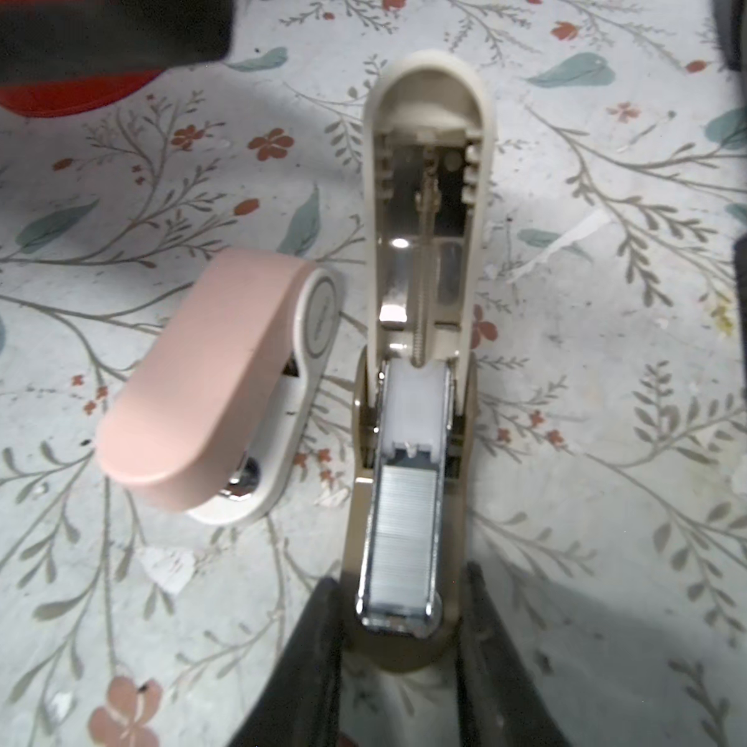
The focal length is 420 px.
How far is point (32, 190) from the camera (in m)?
0.162
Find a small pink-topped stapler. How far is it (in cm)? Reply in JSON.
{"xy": [197, 439], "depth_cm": 7.7}
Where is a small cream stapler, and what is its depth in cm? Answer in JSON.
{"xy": [429, 110], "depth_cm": 6.8}
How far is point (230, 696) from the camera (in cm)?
9.4
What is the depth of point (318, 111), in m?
0.167
